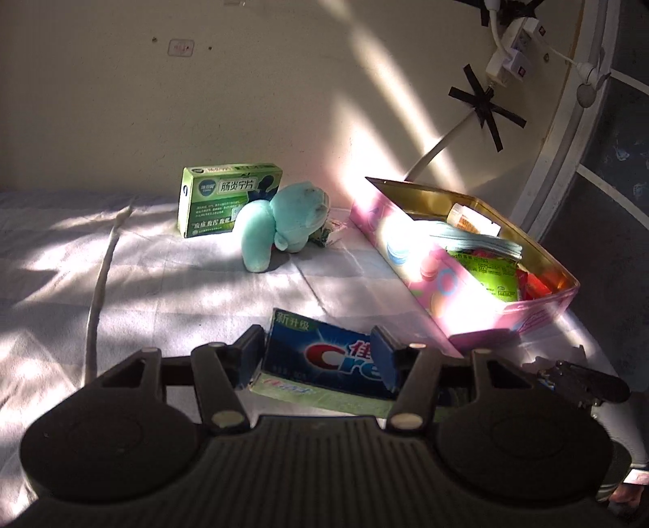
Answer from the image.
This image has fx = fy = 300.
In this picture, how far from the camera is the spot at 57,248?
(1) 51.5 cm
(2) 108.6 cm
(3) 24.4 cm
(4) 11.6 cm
3
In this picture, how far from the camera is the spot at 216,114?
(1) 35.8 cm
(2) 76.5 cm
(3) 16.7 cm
1
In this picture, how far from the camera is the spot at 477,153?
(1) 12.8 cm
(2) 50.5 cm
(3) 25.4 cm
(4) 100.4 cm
2
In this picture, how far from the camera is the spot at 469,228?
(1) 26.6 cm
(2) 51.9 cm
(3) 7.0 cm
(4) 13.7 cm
2
